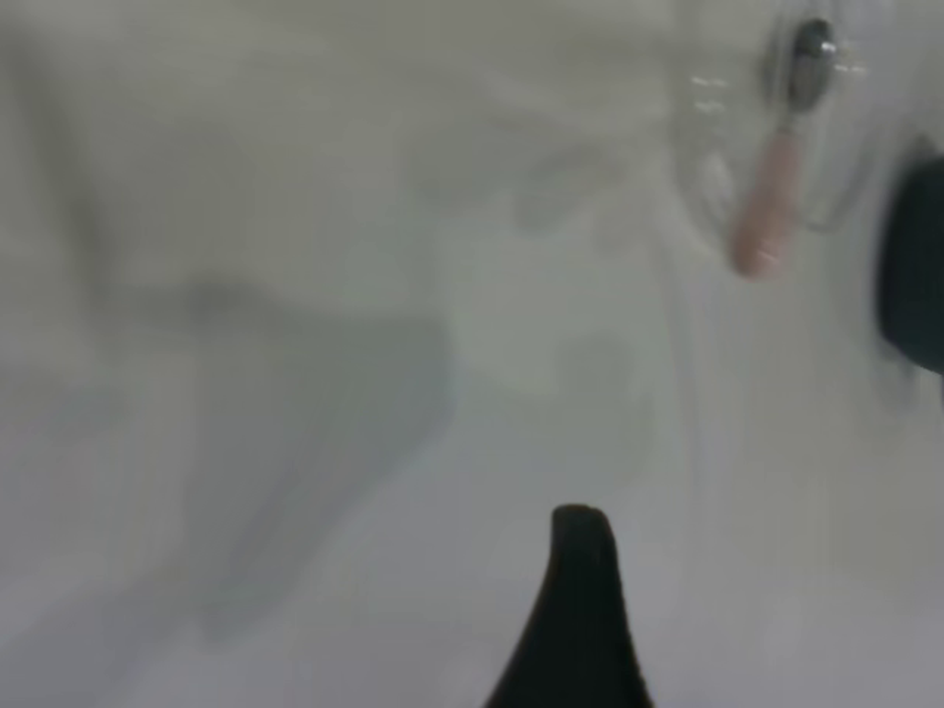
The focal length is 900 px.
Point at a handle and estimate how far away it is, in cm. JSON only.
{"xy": [764, 229], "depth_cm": 28.1}
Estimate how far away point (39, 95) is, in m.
0.116
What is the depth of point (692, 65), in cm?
23.4
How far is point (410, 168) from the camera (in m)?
0.167
